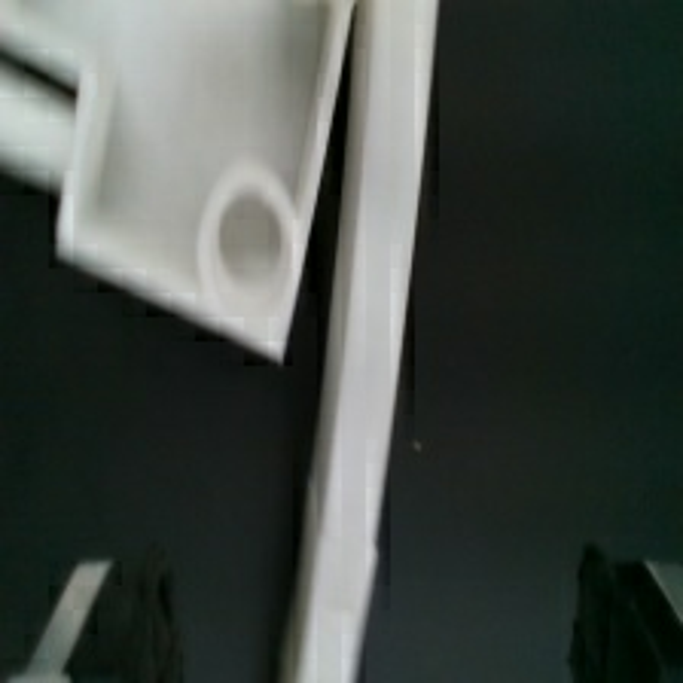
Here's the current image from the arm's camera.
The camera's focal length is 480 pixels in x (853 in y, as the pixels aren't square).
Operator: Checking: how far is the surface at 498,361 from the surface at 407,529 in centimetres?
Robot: 5.8 cm
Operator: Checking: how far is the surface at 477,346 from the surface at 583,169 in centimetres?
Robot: 6.1 cm
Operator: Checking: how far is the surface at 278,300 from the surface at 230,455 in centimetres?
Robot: 5.4 cm
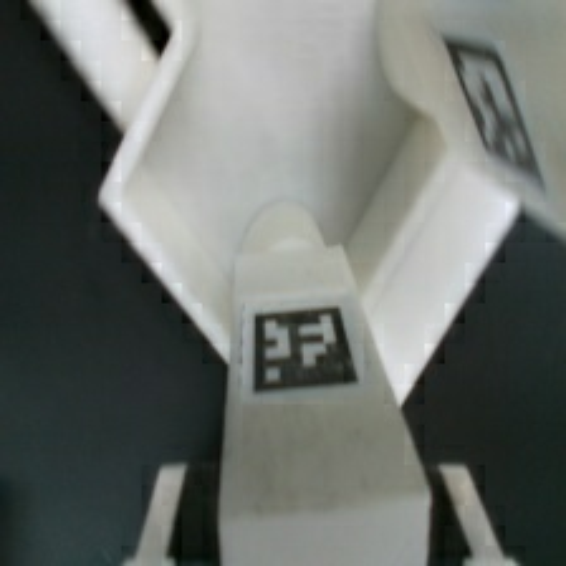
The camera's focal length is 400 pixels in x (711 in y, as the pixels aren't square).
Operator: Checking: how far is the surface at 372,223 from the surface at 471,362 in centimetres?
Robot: 6.0 cm
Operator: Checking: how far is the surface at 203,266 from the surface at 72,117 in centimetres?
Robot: 4.8 cm
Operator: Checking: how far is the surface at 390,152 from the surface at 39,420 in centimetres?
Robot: 13.7 cm
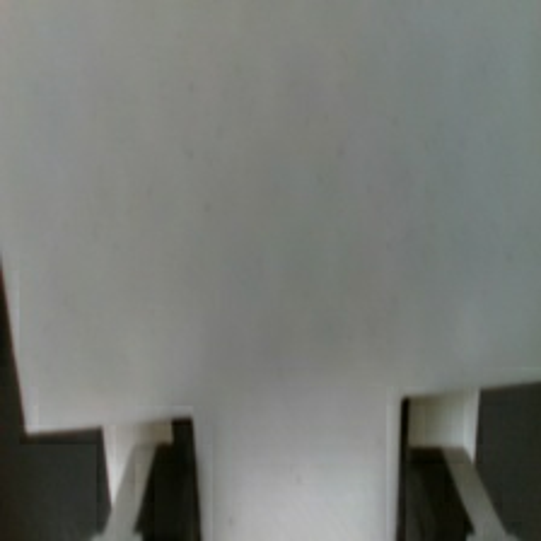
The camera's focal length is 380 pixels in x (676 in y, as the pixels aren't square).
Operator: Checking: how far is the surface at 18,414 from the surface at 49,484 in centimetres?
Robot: 1.4 cm
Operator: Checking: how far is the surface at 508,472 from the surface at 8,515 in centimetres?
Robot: 14.2 cm
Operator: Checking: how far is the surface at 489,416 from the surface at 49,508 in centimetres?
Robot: 12.3 cm
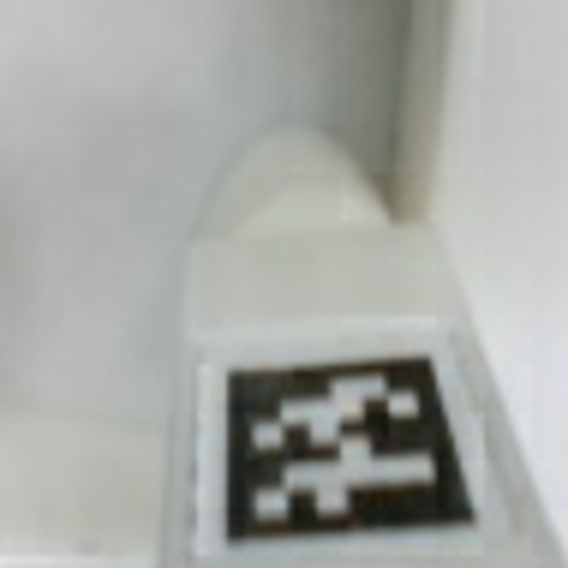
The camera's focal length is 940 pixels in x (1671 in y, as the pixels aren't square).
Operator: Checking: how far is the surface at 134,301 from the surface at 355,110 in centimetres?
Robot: 3.7 cm
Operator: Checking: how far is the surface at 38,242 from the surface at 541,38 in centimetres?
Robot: 7.3 cm
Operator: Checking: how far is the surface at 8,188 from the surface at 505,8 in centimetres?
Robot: 7.2 cm
